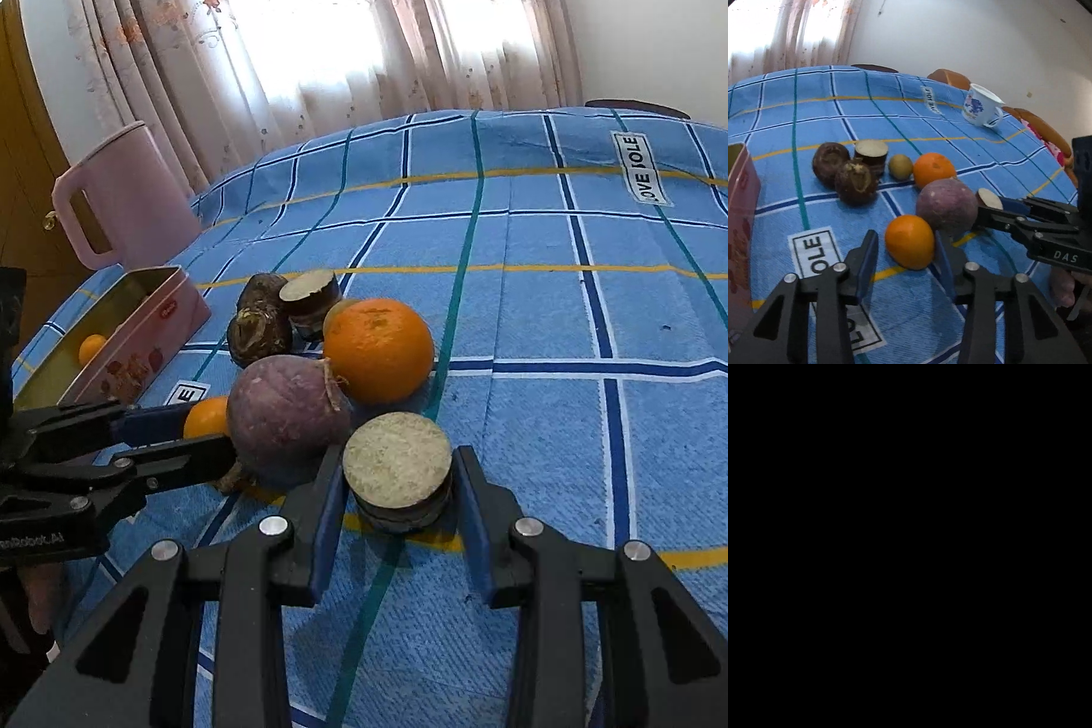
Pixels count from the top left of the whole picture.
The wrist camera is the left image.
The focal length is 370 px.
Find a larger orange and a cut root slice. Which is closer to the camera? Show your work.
Larger orange: pixel (378, 348), depth ≈ 14.2 cm
Cut root slice: pixel (398, 470), depth ≈ 10.3 cm
Compare the depths: 10.3 < 14.2
Closer to the camera: cut root slice
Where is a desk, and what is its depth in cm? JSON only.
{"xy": [664, 427], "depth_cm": 11.0}
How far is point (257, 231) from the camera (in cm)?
38.0
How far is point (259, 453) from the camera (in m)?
0.114
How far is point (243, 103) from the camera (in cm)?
85.7
